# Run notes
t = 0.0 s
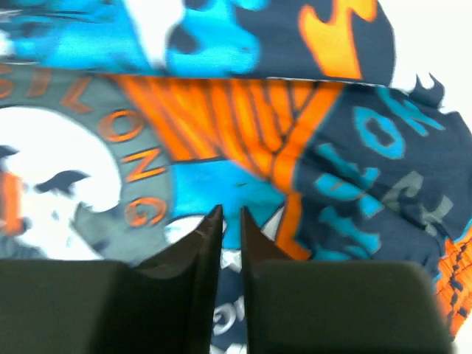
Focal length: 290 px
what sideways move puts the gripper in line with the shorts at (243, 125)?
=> Looks like 0.006 m to the right.
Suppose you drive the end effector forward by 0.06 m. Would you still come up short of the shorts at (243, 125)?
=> No
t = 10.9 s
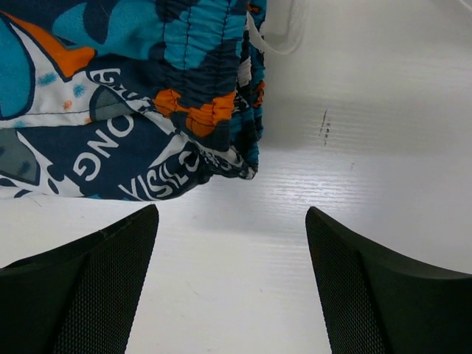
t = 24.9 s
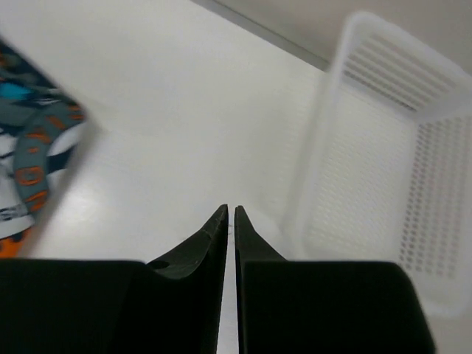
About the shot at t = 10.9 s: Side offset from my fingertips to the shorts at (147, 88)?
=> It's 0.040 m to the left.
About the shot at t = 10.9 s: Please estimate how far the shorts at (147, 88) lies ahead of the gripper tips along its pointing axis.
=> I'd say 0.040 m.
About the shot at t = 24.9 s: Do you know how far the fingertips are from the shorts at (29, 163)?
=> Around 0.251 m, I'd say.
